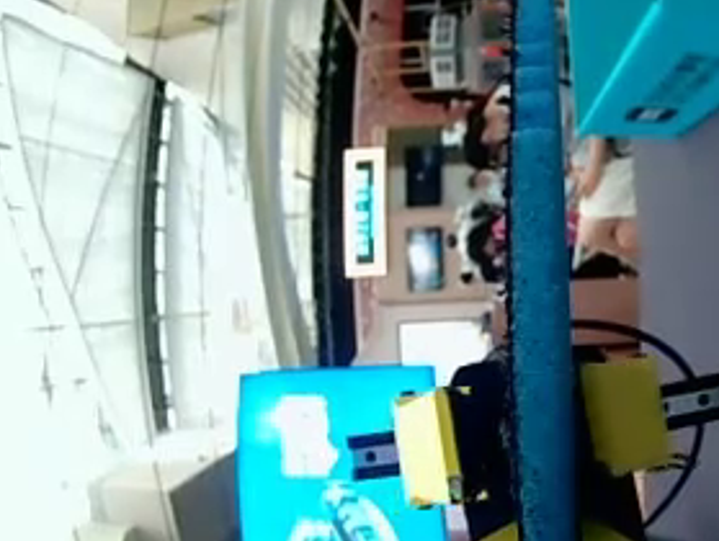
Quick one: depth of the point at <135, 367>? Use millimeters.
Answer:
5414 mm
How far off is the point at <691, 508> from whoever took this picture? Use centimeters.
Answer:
57.9 cm
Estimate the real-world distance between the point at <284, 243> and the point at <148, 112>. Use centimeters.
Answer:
234.4 cm
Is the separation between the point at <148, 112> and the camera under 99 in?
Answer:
Nope
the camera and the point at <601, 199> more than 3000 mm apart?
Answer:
Nope
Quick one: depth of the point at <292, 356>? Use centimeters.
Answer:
637.8 cm
